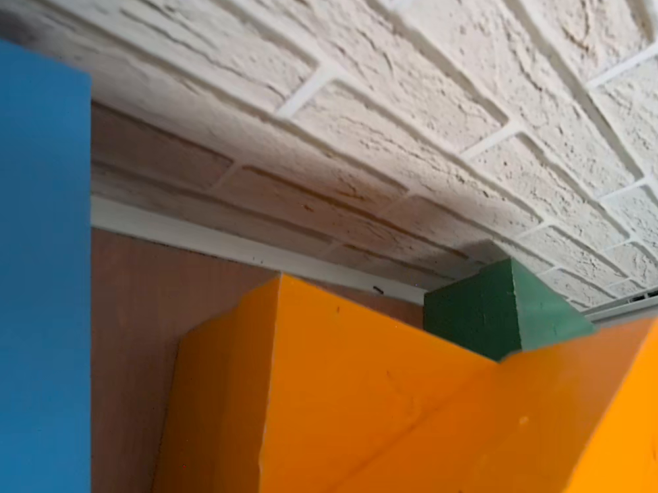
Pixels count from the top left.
Input: If you stretched a string from the spot at <610, 40> straight to the spot at <416, 54>, how long would it be?
(a) 10.9 cm (b) 17.2 cm (c) 4.3 cm (d) 6.8 cm
Output: a
Input: Give me the range from the camera to the spot at <150, 466>.
(a) 17.4 cm (b) 27.2 cm
Output: b
Input: For this photo, is the spot at <466, 62> or the spot at <390, 3> closer to the camera?
(a) the spot at <390, 3> (b) the spot at <466, 62>
Output: a
Input: Give the 3D distance separating the spot at <514, 174> and the spot at <150, 466>.
(a) 32.0 cm (b) 5.4 cm (c) 17.7 cm (d) 9.8 cm
Output: a
Input: From this vantage point, how far off is the spot at <416, 54>?
(a) 15.9 cm (b) 10.6 cm (c) 23.7 cm
Output: c
Input: Does the spot at <514, 174> lie beyond 20 cm of the camera?
(a) No (b) Yes
Output: b
